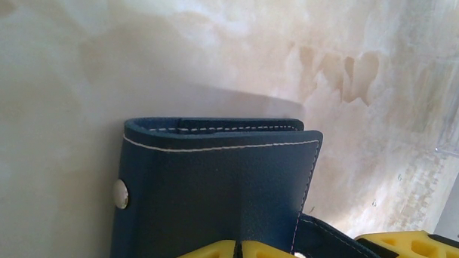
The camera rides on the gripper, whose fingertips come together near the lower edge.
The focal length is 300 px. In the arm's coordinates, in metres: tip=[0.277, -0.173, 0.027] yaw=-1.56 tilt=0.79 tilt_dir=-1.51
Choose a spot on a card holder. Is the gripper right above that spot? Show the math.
Card holder: at (217, 182)
Where the gripper would land: (206, 231)
Error right in the picture ≈ -0.006 m, after correcting for the viewing angle (in raw pixels, the point is right of the landing spot)
Error up in the picture ≈ 0.028 m
Picture right, in the arm's axes = (cos(yaw), sin(yaw)) = (cos(-1.56), sin(-1.56)) = (0.011, -1.000)
Picture up, in the arm's axes = (-sin(yaw), cos(yaw)) = (1.000, 0.011)
Move = error right × picture right + error up × picture up = -0.006 × (0.011, -1.000) + 0.028 × (1.000, 0.011) = (0.028, 0.006) m
Goal = tip + move = (0.277, -0.173) + (0.028, 0.006) = (0.305, -0.167) m
Distance to move = √(0.028² + 0.006²) = 0.029 m
Lined up (within 0.02 m)? 0.029 ≥ 0.02, so no
